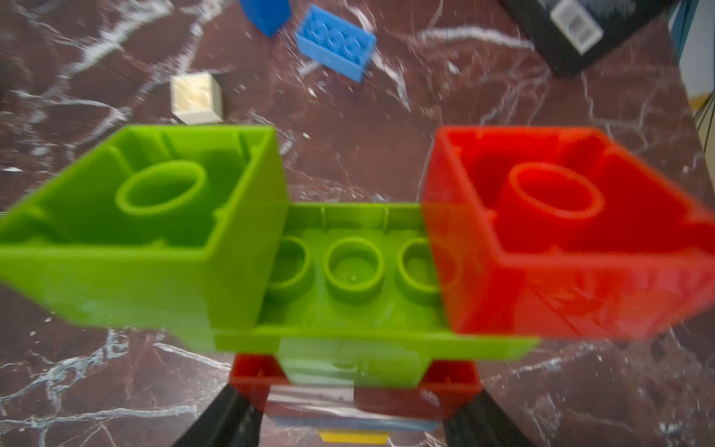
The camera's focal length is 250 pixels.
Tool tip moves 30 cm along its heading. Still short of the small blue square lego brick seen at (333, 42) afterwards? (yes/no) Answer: no
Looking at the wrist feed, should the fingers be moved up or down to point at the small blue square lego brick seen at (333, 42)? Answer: up
